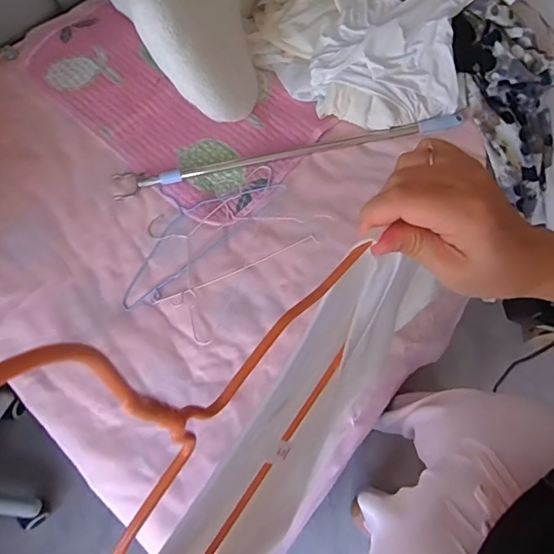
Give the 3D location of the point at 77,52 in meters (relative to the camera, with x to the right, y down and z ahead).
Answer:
(-0.474, -0.540, 1.153)

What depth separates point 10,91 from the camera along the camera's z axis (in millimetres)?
1117

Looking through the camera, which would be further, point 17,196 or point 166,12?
point 17,196

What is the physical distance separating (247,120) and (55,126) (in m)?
0.41

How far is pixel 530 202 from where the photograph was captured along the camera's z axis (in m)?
0.97

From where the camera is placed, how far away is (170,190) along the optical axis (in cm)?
102.6

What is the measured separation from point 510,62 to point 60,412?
3.546 ft

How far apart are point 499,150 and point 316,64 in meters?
0.44

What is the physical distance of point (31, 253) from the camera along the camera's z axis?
38.74 inches

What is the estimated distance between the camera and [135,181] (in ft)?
3.39

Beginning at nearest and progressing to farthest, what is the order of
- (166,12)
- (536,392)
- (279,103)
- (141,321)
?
(166,12) < (141,321) < (279,103) < (536,392)

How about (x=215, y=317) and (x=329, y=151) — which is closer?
(x=215, y=317)

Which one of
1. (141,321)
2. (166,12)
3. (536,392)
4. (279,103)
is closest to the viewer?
(166,12)

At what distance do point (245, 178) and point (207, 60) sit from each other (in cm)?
24.7

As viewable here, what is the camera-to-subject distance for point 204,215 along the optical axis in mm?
1006

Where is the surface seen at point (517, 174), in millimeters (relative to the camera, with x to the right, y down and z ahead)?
(510, -218, 952)

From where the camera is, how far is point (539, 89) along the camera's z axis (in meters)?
0.95

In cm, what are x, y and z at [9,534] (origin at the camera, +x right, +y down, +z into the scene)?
(-58.9, 56.3, 126.7)

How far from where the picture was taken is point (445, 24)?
0.92 metres

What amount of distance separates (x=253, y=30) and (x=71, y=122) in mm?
458

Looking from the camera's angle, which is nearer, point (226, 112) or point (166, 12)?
point (166, 12)

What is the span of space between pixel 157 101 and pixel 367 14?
1.679 ft

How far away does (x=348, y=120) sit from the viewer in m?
1.02
